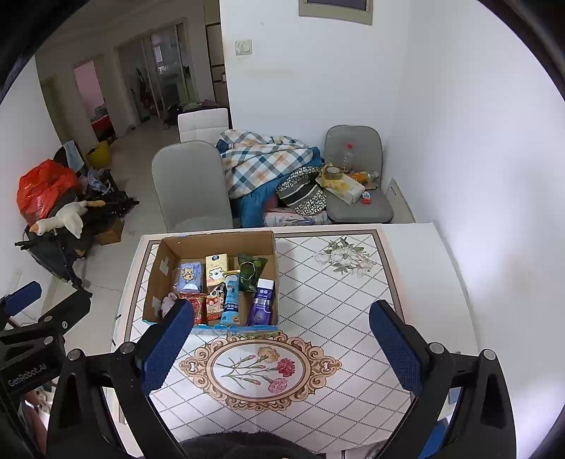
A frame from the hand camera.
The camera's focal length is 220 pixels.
> the spot at (x=283, y=213) further than 0.72 meters from cam
yes
> the spot at (x=130, y=83) further than 7 meters from cam
no
> the spot at (x=196, y=115) further than 0.71 meters from cam
yes
> the spot at (x=274, y=332) further than 0.24 meters from cam
yes
